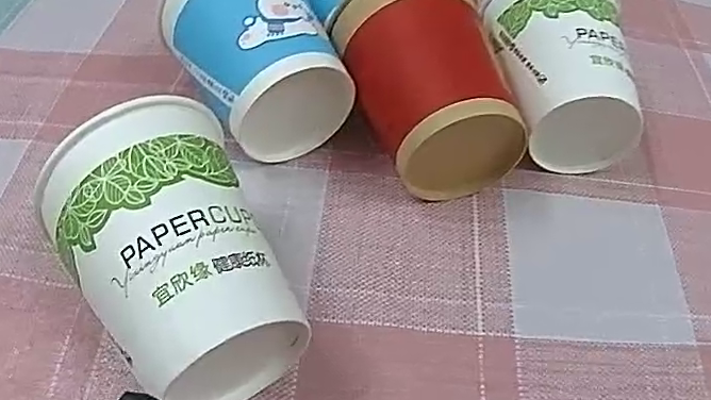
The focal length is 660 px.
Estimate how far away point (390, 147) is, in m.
0.263
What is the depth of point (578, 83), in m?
0.269
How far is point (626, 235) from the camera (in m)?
0.283
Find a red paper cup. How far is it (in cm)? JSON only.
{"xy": [435, 101], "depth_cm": 24.9}
